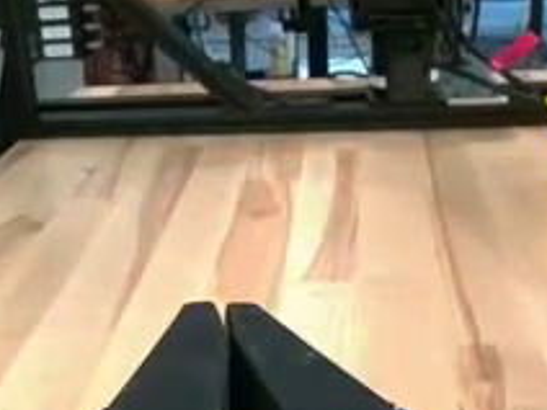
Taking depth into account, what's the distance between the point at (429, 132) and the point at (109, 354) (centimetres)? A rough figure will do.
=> 40 cm.
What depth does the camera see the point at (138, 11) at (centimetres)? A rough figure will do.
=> 73 cm.
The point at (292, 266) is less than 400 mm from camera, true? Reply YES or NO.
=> NO.
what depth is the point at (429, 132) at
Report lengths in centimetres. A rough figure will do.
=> 74 cm.
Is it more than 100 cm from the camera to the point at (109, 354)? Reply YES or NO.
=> NO.
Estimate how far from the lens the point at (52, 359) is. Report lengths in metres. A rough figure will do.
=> 0.43 m.
